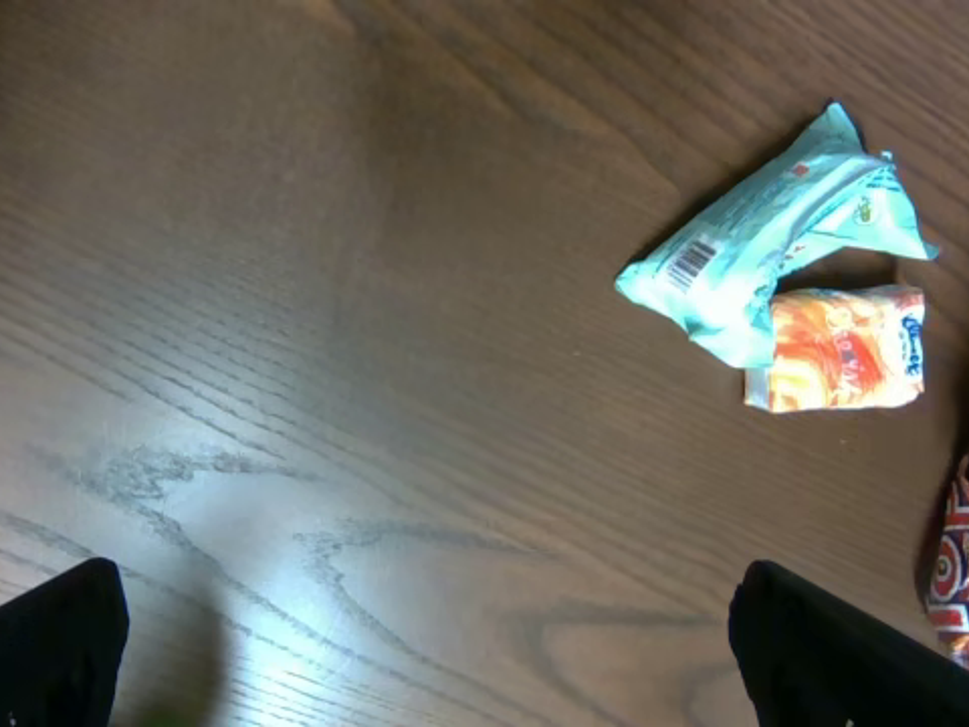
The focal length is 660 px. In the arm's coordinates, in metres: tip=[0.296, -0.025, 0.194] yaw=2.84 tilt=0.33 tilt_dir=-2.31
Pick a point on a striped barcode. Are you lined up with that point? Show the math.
Striped barcode: pixel (697, 253)
Going straight down, the gripper lands at: (358, 370)
Gap right in the image ≈ 0.142 m
Gap up in the image ≈ 0.052 m
Image right, in the arm's axes = (cos(yaw), sin(yaw)) = (cos(2.84), sin(2.84)) = (-0.955, 0.297)
Image up, in the arm's axes = (-sin(yaw), cos(yaw)) = (-0.297, -0.955)
Move = gap right · image right + gap up · image up = 0.142 · (-0.955, 0.297) + 0.052 · (-0.297, -0.955) = (-0.151, -0.007) m
Target = tip + move = (0.296, -0.025) + (-0.151, -0.007) = (0.145, -0.032) m
Length of the move = √((-0.151)² + (-0.007)²) = 0.151 m
Lined up (within 0.02 m)? 0.151 ≥ 0.02, so no
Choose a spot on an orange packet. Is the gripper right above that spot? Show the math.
Orange packet: pixel (850, 346)
Going straight down, the gripper lands at: (358, 370)
Gap right in the image ≈ 0.217 m
Gap up in the image ≈ 0.013 m
Image right, in the arm's axes = (cos(yaw), sin(yaw)) = (cos(2.84), sin(2.84)) = (-0.955, 0.297)
Image up, in the arm's axes = (-sin(yaw), cos(yaw)) = (-0.297, -0.955)
Move = gap right · image right + gap up · image up = 0.217 · (-0.955, 0.297) + 0.013 · (-0.297, -0.955) = (-0.211, 0.052) m
Target = tip + move = (0.296, -0.025) + (-0.211, 0.052) = (0.085, 0.027) m
Length of the move = √((-0.211)² + 0.052²) = 0.217 m
Lined up (within 0.02 m)? 0.217 ≥ 0.02, so no
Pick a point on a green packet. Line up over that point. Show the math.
Green packet: pixel (822, 202)
Going straight down, the gripper lands at: (358, 370)
Gap right in the image ≈ 0.182 m
Gap up in the image ≈ 0.073 m
Image right, in the arm's axes = (cos(yaw), sin(yaw)) = (cos(2.84), sin(2.84)) = (-0.955, 0.297)
Image up, in the arm's axes = (-sin(yaw), cos(yaw)) = (-0.297, -0.955)
Move = gap right · image right + gap up · image up = 0.182 · (-0.955, 0.297) + 0.073 · (-0.297, -0.955) = (-0.195, -0.016) m
Target = tip + move = (0.296, -0.025) + (-0.195, -0.016) = (0.101, -0.041) m
Length of the move = √((-0.195)² + (-0.016)²) = 0.196 m
Lined up already (within 0.02 m)? 0.196 ≥ 0.02, so no
